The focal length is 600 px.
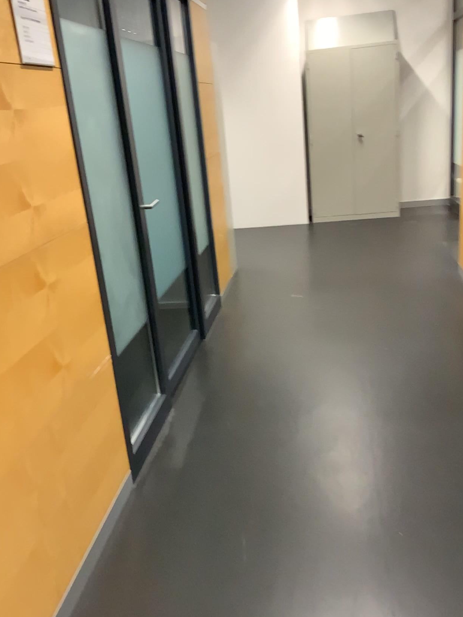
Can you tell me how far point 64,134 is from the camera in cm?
194

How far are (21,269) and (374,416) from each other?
1781 millimetres

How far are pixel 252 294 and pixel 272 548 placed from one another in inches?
109

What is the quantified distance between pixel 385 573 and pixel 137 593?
77 centimetres

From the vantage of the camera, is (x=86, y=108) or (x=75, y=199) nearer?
(x=75, y=199)

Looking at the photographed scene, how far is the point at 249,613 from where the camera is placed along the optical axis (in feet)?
5.79

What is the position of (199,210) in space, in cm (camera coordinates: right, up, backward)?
(-22, 68, -415)

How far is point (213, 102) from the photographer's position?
4.40 metres

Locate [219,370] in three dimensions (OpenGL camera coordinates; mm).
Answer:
(-71, -354, -3397)

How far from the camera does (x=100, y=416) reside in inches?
85.0

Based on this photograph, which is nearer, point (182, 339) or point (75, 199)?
point (75, 199)

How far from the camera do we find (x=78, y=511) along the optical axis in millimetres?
1945

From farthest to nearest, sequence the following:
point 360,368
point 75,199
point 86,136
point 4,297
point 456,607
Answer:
point 360,368
point 86,136
point 75,199
point 456,607
point 4,297

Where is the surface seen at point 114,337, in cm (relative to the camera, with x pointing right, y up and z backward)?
(-45, -11, -230)

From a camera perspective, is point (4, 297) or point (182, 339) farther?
point (182, 339)

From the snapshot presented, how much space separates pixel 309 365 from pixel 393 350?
1.64ft

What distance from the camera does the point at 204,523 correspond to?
2.17 m

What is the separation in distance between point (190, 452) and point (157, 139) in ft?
6.05

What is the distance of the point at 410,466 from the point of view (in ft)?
7.79

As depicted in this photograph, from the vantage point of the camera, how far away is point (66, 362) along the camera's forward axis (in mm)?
1875

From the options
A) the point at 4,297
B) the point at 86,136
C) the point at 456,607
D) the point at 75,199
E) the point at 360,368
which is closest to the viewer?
the point at 4,297

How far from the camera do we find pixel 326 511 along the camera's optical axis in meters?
2.16

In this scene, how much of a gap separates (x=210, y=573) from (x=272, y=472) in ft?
1.91
